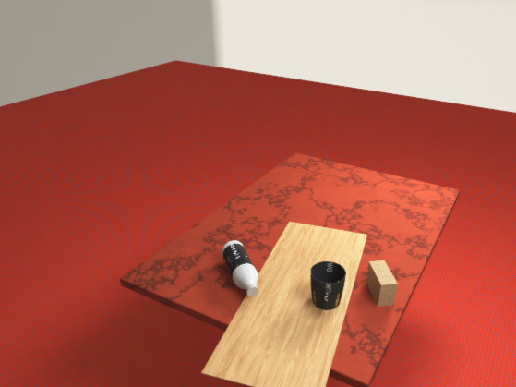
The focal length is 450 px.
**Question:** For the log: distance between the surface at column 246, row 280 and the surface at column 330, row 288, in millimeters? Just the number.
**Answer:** 218

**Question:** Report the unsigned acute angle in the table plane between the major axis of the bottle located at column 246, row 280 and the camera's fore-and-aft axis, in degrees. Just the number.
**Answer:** 18

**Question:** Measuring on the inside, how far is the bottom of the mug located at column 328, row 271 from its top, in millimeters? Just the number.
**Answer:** 90

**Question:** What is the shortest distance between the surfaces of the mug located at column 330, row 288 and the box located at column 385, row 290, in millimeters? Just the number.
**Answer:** 83

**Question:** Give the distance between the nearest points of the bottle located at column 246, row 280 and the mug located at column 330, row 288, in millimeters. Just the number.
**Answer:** 131

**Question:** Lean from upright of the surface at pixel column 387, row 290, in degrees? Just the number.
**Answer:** 0

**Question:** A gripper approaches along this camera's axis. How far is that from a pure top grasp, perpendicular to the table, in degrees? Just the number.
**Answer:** 62

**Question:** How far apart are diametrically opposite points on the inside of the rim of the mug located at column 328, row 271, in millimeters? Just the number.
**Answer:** 85

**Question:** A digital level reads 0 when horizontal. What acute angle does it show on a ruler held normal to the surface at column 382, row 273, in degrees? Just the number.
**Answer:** 89

